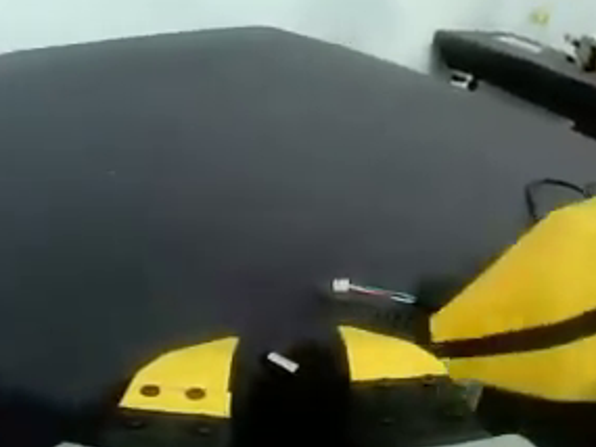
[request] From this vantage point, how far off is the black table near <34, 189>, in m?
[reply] That's 0.172 m.
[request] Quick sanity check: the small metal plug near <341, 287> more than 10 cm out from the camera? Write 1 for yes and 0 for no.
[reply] 1
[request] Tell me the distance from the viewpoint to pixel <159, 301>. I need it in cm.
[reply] The depth is 13.9 cm.
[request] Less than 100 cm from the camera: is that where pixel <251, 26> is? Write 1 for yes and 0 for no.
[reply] 1
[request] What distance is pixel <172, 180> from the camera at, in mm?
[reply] Depth: 203 mm.
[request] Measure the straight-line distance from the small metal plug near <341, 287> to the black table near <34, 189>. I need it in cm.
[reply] roughly 13.8 cm
